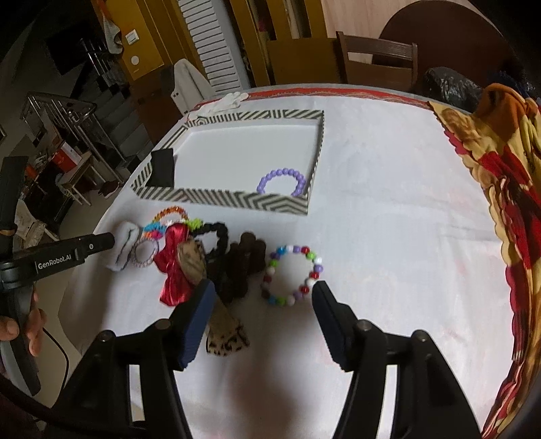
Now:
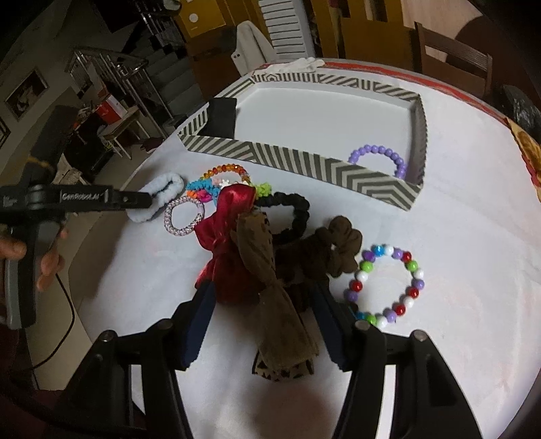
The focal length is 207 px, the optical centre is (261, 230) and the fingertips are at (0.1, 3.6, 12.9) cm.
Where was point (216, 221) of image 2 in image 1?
[167, 251]
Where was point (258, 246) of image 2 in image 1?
[193, 263]
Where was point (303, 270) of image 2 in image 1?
[227, 274]
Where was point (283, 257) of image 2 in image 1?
[212, 267]
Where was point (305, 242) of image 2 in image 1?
[227, 255]
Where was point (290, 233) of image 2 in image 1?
[217, 251]
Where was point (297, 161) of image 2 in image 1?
[217, 197]
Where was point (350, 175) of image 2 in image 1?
[254, 200]
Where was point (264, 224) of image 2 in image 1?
[197, 248]
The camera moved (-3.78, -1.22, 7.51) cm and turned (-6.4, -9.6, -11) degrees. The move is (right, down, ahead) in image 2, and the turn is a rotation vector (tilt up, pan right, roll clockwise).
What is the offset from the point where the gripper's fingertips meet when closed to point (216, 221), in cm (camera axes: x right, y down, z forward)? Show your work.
Same point in image 1: (167, 251)
Lens distortion: too large to triangulate
Estimated depth ≈ 19.4 cm
Right of the camera = (x - centre x) × depth / focal length = (216 - 261) × 19.4 / 207 = -4.2 cm
Down from the camera = (y - centre y) × depth / focal length = (221 - 230) × 19.4 / 207 = -0.8 cm
Offset = (right, down, depth) - fingertips = (-4.2, -0.8, 19.4) - (0.1, 3.6, 12.9) = (-4.3, -4.4, 6.5) cm
Between the fingers? no
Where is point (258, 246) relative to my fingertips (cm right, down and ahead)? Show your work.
Same point in image 1: (193, 263)
Lens distortion: too large to triangulate
Estimated depth ≈ 15.0 cm
Right of the camera = (x - centre x) × depth / focal length = (258 - 261) × 15.0 / 207 = -0.2 cm
Down from the camera = (y - centre y) × depth / focal length = (246 - 230) × 15.0 / 207 = 1.2 cm
Offset = (right, down, depth) - fingertips = (-0.2, 1.2, 15.0) - (0.1, 3.6, 12.9) = (-0.3, -2.4, 2.1) cm
Between the fingers? no
